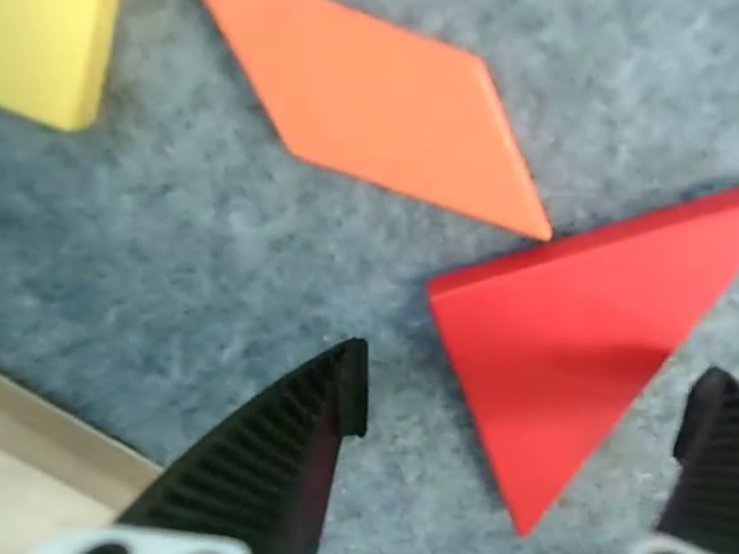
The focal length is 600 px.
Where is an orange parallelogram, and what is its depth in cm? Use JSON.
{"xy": [392, 107], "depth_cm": 10.0}
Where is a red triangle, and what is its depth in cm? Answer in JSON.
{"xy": [557, 330], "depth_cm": 11.6}
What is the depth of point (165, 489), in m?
0.081
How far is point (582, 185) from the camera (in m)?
0.113
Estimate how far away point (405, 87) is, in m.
0.098
